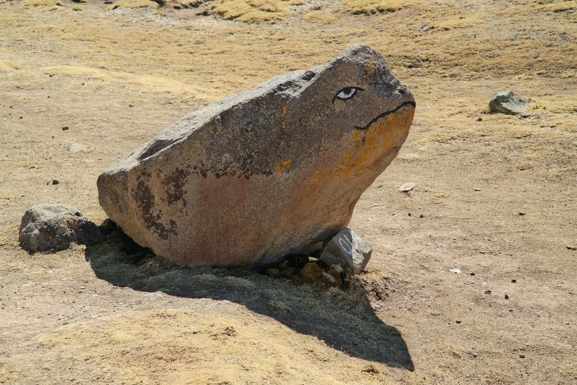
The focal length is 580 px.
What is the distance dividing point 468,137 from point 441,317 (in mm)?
6657

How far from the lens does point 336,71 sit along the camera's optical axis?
5.57 metres

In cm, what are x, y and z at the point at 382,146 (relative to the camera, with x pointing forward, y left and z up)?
(583, -95, 46)

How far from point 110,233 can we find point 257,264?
6.19 ft

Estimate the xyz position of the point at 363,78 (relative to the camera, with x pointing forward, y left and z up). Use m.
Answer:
(5.61, -0.73, 1.11)

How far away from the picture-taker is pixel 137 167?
18.6 feet

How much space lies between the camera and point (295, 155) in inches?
219

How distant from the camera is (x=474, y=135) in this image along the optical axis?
1179cm

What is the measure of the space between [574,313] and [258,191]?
11.7 feet

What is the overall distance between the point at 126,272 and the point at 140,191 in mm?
872

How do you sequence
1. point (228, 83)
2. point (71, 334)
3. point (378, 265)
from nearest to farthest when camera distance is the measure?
1. point (71, 334)
2. point (378, 265)
3. point (228, 83)

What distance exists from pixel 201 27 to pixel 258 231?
18052mm

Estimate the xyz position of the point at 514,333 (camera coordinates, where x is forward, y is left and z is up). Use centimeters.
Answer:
(565, -221, -138)

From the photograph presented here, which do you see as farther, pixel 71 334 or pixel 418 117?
pixel 418 117

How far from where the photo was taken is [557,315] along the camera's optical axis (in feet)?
19.7

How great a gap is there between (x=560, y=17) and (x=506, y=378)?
52.8 feet

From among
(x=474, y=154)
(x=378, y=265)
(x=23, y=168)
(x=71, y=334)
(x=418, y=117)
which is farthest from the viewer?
(x=418, y=117)

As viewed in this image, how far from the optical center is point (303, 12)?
23328mm

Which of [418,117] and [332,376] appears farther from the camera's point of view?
[418,117]

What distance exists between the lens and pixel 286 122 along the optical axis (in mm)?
5586

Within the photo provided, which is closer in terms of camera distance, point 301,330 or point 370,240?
point 301,330

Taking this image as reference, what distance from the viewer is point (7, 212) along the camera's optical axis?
7281mm

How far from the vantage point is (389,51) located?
59.0 ft
